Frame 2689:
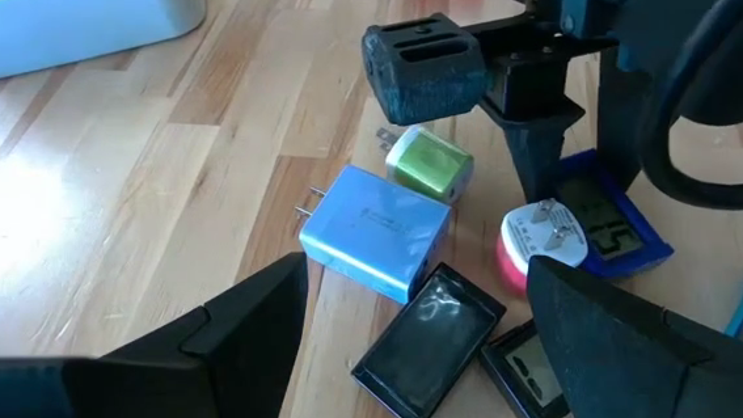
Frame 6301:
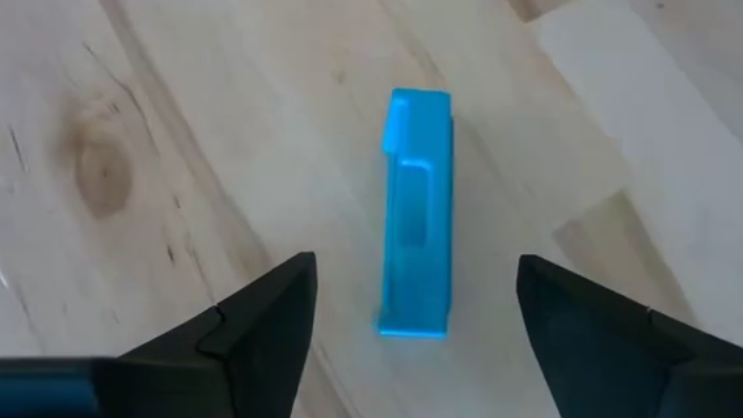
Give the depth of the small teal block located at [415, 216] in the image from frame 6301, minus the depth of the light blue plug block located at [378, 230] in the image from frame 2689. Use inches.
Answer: -3.3 inches
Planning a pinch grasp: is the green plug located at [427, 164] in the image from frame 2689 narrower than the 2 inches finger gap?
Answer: Yes
